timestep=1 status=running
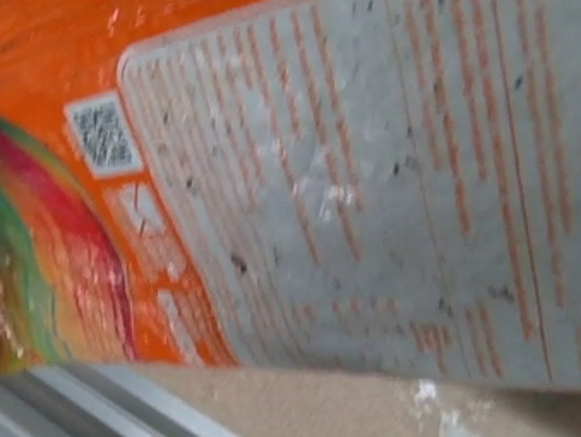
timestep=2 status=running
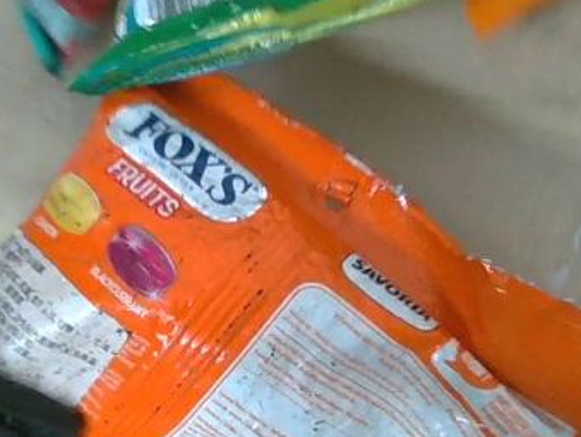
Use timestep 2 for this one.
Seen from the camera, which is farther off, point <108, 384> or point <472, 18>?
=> Point <472, 18>.
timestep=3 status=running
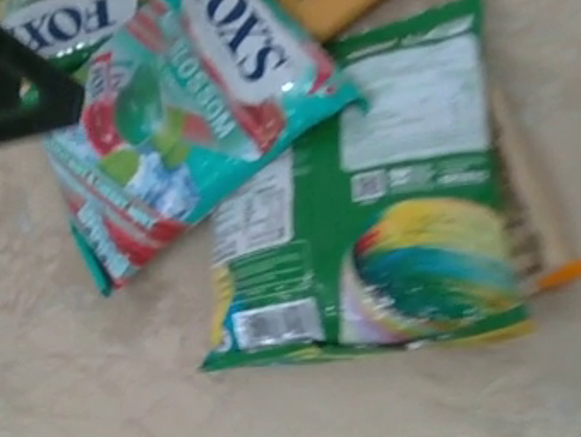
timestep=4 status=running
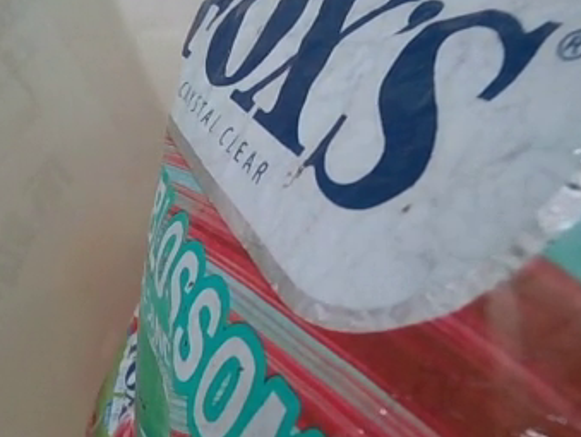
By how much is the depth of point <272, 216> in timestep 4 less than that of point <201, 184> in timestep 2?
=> 70 millimetres.
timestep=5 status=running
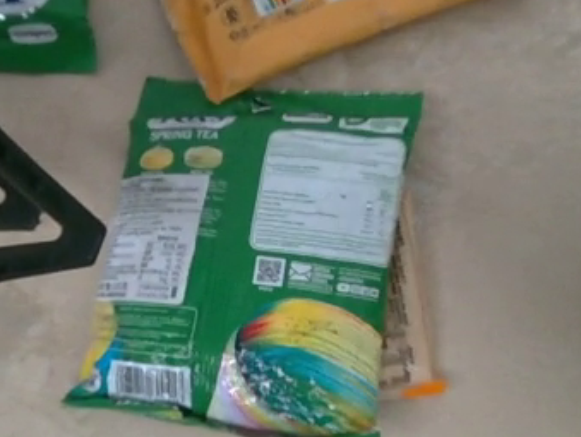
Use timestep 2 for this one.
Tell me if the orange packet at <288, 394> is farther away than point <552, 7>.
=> No.
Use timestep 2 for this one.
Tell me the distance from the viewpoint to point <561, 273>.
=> 165 millimetres.
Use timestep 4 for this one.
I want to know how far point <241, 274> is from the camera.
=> 79 millimetres.
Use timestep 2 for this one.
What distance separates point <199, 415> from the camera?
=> 142 millimetres.
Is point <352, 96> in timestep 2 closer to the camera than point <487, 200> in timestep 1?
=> No.
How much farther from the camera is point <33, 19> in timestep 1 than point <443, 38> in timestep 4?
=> 31 millimetres.
